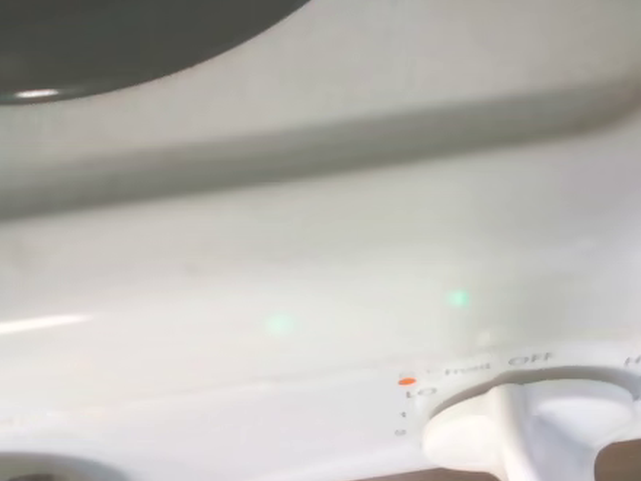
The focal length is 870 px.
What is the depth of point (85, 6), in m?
0.16
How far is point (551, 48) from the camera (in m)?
0.16
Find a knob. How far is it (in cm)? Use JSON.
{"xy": [536, 435], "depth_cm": 18.6}
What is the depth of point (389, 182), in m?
0.15
